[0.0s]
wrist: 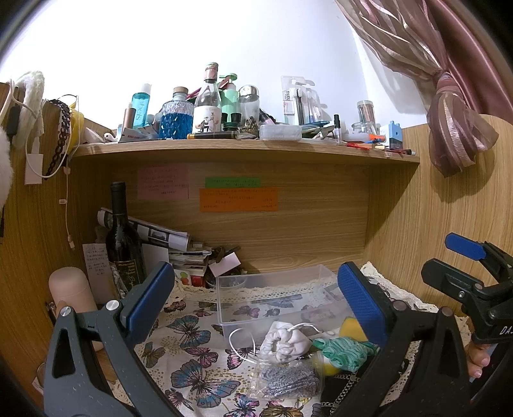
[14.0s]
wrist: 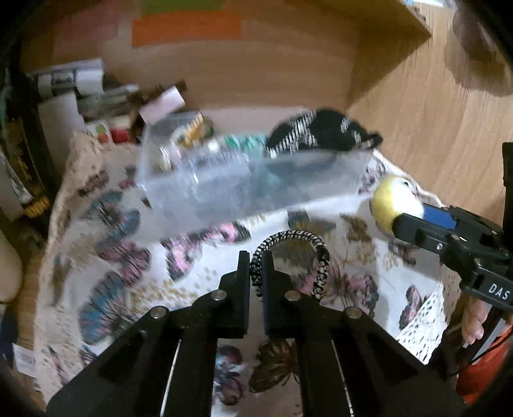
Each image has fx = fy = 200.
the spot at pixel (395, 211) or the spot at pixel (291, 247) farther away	the spot at pixel (291, 247)
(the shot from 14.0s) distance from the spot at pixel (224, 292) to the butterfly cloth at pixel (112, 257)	13 centimeters
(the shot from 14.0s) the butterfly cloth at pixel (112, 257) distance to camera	14 centimeters
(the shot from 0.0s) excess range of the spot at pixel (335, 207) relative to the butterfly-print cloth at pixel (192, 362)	35 centimeters
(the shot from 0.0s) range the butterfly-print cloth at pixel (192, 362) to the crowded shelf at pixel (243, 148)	34 centimeters
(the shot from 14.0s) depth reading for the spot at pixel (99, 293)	11 centimeters
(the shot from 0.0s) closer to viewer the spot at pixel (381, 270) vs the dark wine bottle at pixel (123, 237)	the dark wine bottle at pixel (123, 237)
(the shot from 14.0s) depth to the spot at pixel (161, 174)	13 centimeters
